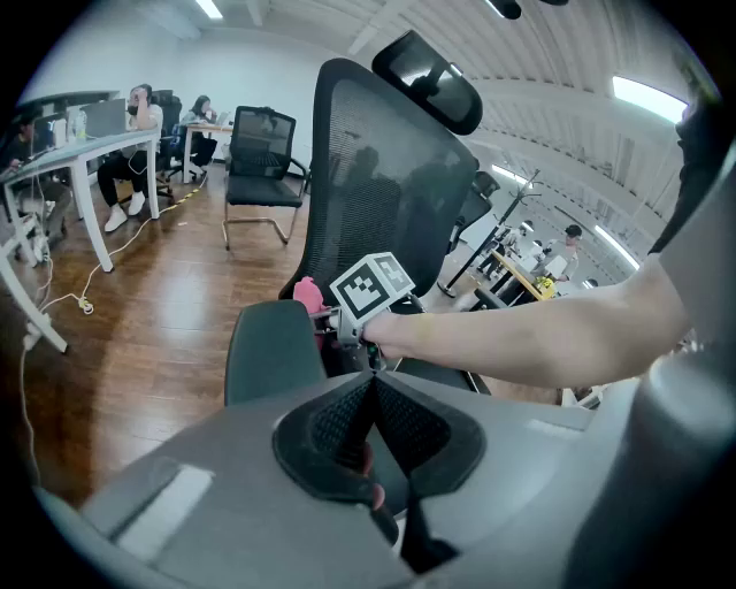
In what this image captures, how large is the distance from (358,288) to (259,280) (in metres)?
1.016

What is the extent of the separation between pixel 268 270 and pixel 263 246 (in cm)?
28.1

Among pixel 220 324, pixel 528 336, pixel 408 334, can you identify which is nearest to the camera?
pixel 528 336

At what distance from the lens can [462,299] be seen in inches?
79.65

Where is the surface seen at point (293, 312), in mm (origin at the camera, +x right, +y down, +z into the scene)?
(-76, 21, 166)

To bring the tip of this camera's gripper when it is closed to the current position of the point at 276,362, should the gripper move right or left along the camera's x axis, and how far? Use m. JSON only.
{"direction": "left", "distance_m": 0.081}

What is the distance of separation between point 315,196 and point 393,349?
0.272 m

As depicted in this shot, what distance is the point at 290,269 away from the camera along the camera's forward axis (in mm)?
1149

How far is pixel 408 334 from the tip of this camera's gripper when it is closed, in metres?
0.105

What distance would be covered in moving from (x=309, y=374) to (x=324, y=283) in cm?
25.2

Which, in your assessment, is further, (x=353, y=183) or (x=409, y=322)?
(x=353, y=183)

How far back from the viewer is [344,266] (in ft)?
1.190

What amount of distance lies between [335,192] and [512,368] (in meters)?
0.354

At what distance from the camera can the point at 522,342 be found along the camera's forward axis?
135 mm

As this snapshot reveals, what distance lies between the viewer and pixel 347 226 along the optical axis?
32.0 centimetres

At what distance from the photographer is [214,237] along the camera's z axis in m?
1.029

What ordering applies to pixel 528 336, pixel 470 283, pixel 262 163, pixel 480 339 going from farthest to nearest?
pixel 470 283 → pixel 262 163 → pixel 480 339 → pixel 528 336

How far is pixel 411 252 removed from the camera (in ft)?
1.434

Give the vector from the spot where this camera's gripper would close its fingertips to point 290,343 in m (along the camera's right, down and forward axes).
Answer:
(-0.077, -0.008, 0.030)

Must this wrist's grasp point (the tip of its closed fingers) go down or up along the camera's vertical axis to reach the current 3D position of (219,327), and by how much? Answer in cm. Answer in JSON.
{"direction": "down", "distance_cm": 12.1}

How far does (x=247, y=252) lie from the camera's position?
3.524 feet

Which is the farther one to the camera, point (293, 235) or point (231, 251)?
point (293, 235)

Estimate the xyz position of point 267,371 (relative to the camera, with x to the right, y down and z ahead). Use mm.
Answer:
(-78, 61, 114)

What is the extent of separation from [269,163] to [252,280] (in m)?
0.901

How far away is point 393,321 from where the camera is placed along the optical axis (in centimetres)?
21.9

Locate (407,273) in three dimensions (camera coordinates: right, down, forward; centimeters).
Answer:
(10.4, -4.9, 46.9)

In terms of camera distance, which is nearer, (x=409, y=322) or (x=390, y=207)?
(x=409, y=322)
